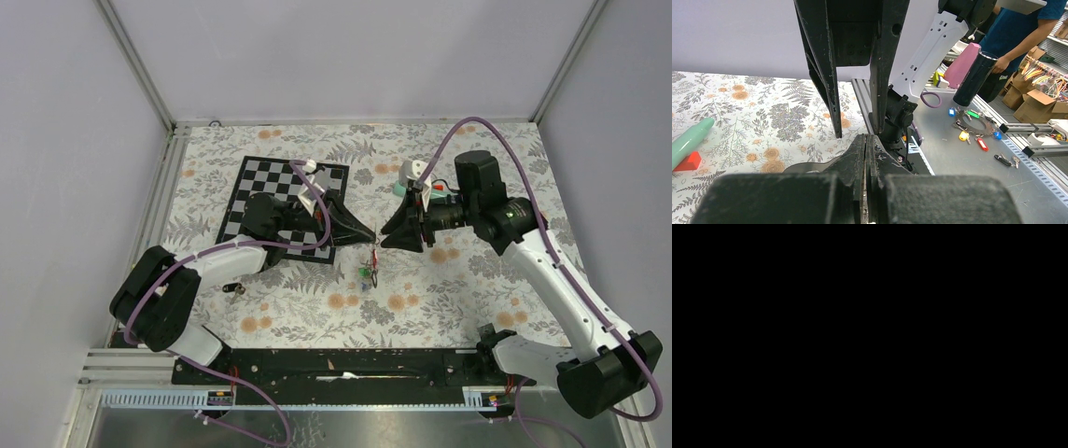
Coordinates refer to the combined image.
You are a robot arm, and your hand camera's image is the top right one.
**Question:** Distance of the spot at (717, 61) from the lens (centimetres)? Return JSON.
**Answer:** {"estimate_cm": 62.0}

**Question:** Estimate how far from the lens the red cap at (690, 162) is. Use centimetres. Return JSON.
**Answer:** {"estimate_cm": 36.6}

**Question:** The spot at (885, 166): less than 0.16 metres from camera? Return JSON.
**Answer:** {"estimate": true}

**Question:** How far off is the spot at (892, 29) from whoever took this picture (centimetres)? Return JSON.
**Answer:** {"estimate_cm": 14.5}

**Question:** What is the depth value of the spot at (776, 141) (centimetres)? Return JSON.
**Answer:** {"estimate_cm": 47.3}

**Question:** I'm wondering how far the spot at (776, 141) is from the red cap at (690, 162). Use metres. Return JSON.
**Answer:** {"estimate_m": 0.155}

